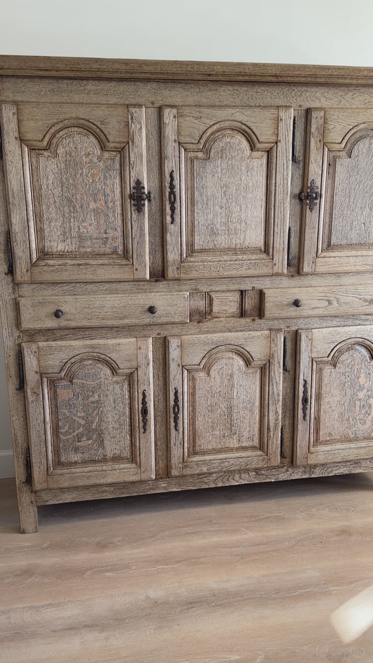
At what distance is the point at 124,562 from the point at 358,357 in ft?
3.83

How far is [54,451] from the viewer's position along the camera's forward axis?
1.98 metres

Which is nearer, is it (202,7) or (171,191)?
(171,191)

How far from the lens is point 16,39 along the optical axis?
7.00 ft

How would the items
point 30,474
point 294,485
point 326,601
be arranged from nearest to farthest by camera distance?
point 326,601 → point 30,474 → point 294,485

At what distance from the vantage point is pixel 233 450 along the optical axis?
82.9 inches

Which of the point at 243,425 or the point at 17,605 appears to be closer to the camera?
the point at 17,605

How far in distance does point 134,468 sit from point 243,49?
1829mm

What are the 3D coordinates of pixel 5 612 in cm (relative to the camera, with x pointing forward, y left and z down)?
(163, 56, 86)

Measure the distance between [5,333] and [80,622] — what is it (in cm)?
97

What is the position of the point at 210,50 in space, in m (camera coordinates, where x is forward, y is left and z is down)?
(2.28, -0.11, -1.21)

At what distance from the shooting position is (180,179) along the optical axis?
1.86 metres

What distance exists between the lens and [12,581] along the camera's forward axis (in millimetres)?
1759

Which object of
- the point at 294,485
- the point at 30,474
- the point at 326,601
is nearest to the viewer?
the point at 326,601

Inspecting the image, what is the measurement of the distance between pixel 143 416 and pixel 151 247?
0.63 metres

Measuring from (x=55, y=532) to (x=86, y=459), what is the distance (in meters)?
0.31

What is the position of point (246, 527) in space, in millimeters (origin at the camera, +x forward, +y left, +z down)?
(2033, -230, 751)

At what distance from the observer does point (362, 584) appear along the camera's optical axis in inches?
67.7

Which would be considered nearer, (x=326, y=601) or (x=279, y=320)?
(x=326, y=601)

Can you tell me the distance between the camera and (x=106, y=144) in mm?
1792

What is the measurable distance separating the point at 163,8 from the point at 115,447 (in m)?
1.81

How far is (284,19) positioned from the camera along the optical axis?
2320 millimetres

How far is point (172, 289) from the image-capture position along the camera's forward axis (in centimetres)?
195
